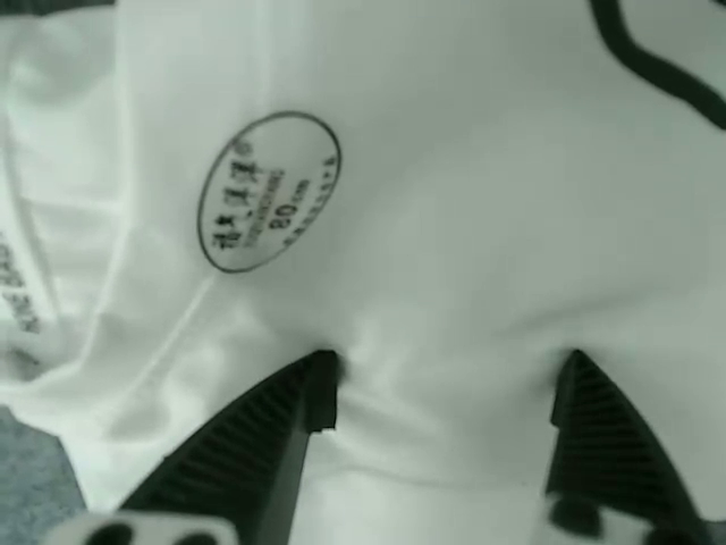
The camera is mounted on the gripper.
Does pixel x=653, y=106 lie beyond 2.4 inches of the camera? yep
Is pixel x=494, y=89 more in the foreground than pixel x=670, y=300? yep
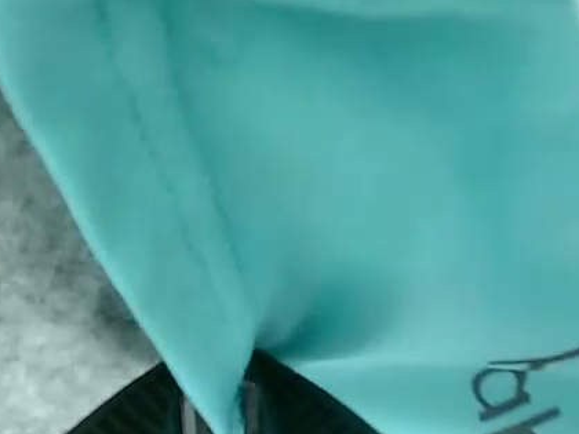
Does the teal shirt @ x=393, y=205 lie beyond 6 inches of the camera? nope
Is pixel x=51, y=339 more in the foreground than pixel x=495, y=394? yep
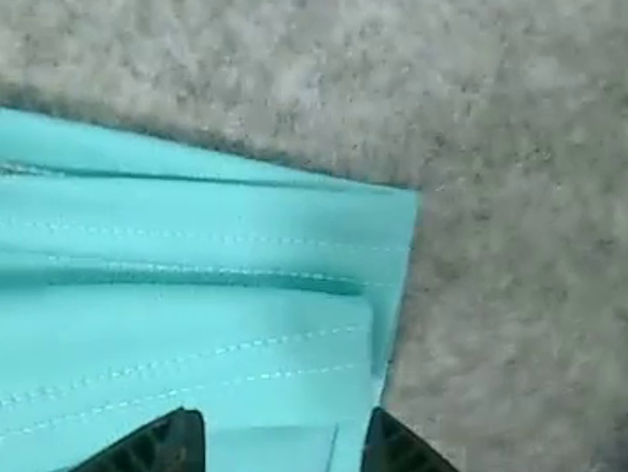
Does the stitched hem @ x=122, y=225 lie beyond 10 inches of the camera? nope
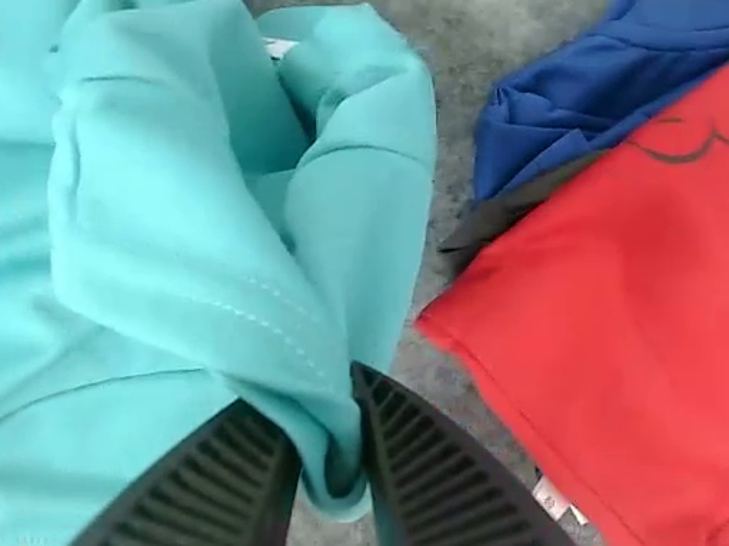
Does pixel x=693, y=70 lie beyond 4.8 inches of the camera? yep
